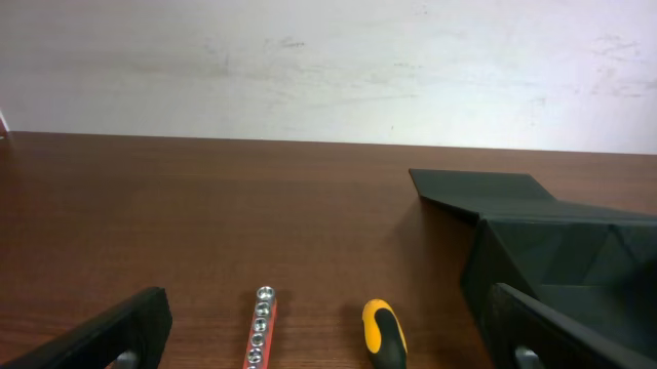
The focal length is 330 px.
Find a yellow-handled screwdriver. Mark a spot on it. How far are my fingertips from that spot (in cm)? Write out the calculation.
Where the fingertips would meet: pixel (326, 303), depth ~ 9.5 cm
Yellow-handled screwdriver: pixel (384, 334), depth ~ 24.5 cm
Ahead = object depth - fingertip depth = 24.5 - 9.5 = 15.0 cm
Right of the fingertips ~ 4.2 cm
Down from the fingertips ~ 7.6 cm
Distance = sqrt(ahead**2 + right**2 + down**2) = sqrt(15.0**2 + 4.2**2 + 7.6**2) = 17.3 cm
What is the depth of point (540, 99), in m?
0.603
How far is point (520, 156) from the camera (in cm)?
62.1
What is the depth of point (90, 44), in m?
0.536
